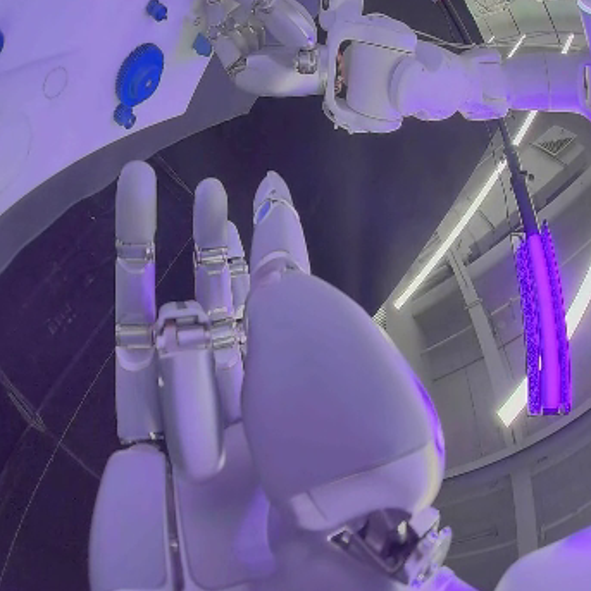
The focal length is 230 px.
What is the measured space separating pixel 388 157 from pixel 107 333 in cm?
136.8

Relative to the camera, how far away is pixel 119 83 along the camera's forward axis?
150 mm

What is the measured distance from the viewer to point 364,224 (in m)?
1.229

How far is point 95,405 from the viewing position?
507 millimetres

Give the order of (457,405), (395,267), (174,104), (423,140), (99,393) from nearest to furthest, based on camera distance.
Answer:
(174,104) < (99,393) < (423,140) < (395,267) < (457,405)

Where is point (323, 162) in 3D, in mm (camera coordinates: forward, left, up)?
(1061, -138, 522)

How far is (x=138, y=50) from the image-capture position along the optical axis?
14.3 centimetres

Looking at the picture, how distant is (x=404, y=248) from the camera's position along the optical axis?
1.307 metres

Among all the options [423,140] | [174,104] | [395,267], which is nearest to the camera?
[174,104]

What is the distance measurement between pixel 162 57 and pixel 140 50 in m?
0.032

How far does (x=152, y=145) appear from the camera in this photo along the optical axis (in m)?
0.321

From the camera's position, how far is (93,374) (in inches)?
20.74

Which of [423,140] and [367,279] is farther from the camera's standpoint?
[367,279]

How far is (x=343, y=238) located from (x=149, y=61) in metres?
1.181

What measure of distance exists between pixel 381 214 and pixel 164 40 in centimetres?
122.0

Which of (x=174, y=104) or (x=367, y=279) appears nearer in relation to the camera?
(x=174, y=104)

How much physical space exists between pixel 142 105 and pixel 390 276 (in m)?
1.418

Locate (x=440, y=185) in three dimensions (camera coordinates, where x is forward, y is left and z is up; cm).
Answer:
(114.0, -85.1, 50.4)

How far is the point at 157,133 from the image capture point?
309mm

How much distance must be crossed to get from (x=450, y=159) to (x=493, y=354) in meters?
1.693

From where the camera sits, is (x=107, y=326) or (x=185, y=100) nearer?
(x=185, y=100)

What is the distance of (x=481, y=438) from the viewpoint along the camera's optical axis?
6.588 feet

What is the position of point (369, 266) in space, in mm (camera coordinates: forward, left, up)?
(1346, -446, 138)
